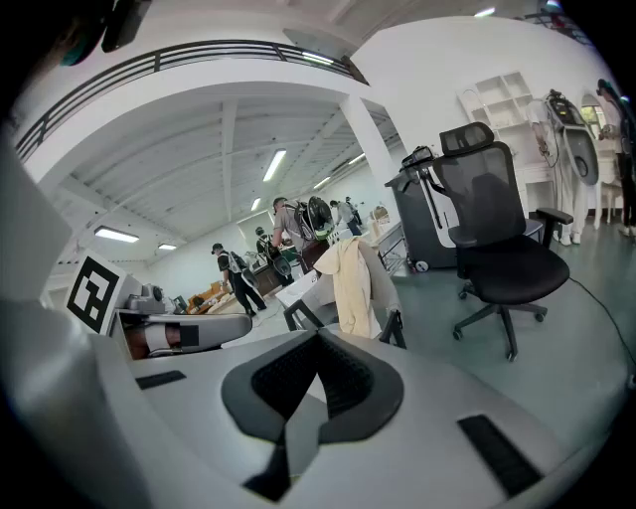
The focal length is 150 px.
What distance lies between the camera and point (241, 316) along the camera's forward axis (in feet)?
0.468

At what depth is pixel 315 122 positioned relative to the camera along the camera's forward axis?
223.1 cm

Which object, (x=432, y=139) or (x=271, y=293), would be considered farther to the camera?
(x=271, y=293)

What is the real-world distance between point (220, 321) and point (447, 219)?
1617 mm

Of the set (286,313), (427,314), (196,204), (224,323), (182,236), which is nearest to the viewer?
(224,323)

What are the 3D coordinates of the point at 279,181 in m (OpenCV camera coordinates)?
(-1.284, -2.428, 4.511)

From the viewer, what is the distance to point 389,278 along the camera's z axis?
519 mm

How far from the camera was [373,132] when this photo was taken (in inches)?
63.16

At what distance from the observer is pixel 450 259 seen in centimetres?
118.0

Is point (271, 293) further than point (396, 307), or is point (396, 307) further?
point (271, 293)

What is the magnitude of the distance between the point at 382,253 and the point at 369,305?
112.6cm

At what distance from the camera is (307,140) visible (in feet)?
8.559

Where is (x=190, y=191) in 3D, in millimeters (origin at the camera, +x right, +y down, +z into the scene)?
(-2550, -1281, 2298)

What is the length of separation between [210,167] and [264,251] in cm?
195.8

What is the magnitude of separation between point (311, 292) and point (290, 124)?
2743 millimetres

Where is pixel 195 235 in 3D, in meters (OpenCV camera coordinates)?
(-4.391, -0.742, 4.419)

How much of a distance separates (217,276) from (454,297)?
634.9 centimetres

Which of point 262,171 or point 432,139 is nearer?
point 432,139

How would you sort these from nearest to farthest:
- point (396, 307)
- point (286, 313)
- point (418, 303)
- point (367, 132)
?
point (396, 307) < point (286, 313) < point (418, 303) < point (367, 132)

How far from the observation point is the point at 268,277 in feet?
11.948

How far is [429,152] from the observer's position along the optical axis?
0.963 m

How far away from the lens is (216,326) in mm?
118

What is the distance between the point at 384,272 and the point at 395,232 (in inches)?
56.83
